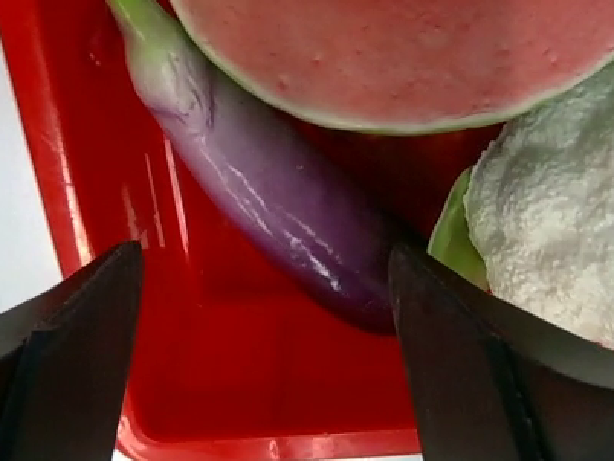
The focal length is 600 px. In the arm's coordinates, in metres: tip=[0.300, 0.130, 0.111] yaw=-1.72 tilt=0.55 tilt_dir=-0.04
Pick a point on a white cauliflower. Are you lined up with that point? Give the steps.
White cauliflower: pixel (608, 200)
Going straight down, the gripper lands at: (274, 192)
Offset right in the image: about 0.097 m
Offset up in the image: about 0.005 m
Image right, in the arm's axes = (cos(yaw), sin(yaw)) = (cos(-1.72), sin(-1.72)) = (-0.149, -0.989)
Image up, in the arm's axes = (-sin(yaw), cos(yaw)) = (0.989, -0.149)
Move = offset right * image right + offset up * image up = 0.097 * (-0.149, -0.989) + 0.005 * (0.989, -0.149) = (-0.010, -0.097) m
Target = tip + move = (0.300, 0.130) + (-0.010, -0.097) = (0.290, 0.033) m
Length of the move = sqrt((-0.010)^2 + (-0.097)^2) = 0.098 m
Lined up (within 0.02 m)? 0.098 >= 0.02, so no
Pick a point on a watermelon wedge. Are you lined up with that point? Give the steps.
Watermelon wedge: pixel (436, 14)
Going straight down, the gripper lands at: (274, 192)
Offset right in the image: about 0.044 m
Offset up in the image: about 0.056 m
Image right, in the arm's axes = (cos(yaw), sin(yaw)) = (cos(-1.72), sin(-1.72)) = (-0.149, -0.989)
Image up, in the arm's axes = (-sin(yaw), cos(yaw)) = (0.989, -0.149)
Move = offset right * image right + offset up * image up = 0.044 * (-0.149, -0.989) + 0.056 * (0.989, -0.149) = (0.049, -0.052) m
Target = tip + move = (0.300, 0.130) + (0.049, -0.052) = (0.349, 0.078) m
Length of the move = sqrt(0.049^2 + (-0.052)^2) = 0.071 m
Lined up (within 0.02 m)? 0.071 >= 0.02, so no
